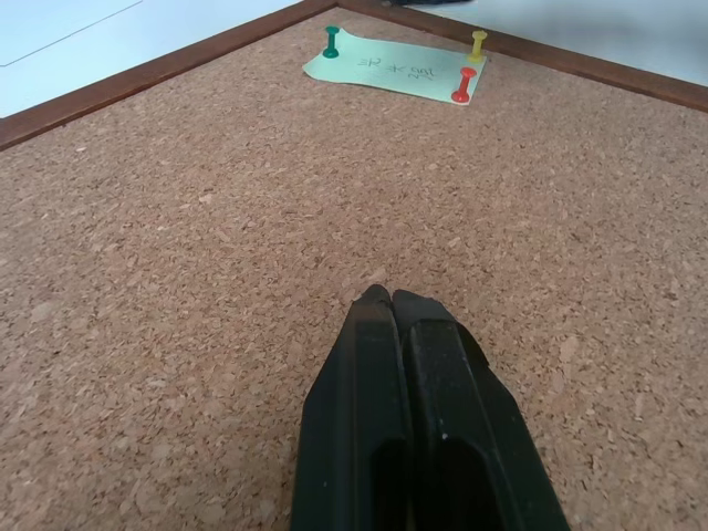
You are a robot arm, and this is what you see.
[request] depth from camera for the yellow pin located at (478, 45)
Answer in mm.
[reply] 203
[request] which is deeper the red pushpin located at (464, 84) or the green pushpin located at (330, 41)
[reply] green pushpin
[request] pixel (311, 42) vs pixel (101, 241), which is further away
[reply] pixel (311, 42)
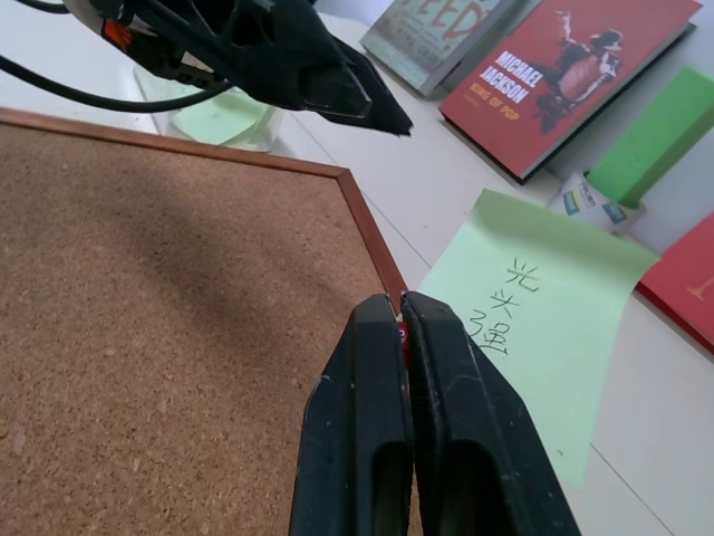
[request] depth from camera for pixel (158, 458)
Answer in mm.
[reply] 173
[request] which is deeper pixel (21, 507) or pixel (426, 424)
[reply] pixel (21, 507)
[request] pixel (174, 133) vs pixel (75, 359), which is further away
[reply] pixel (174, 133)
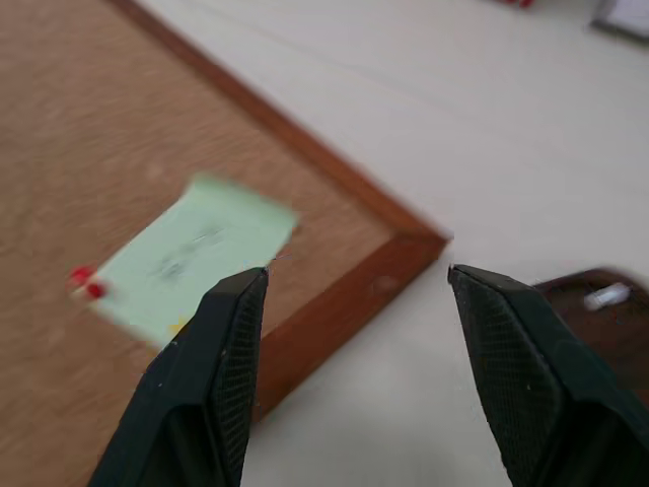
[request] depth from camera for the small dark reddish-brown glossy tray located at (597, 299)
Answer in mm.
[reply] 174
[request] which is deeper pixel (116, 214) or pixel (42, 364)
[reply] pixel (116, 214)
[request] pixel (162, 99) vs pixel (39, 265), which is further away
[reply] pixel (162, 99)
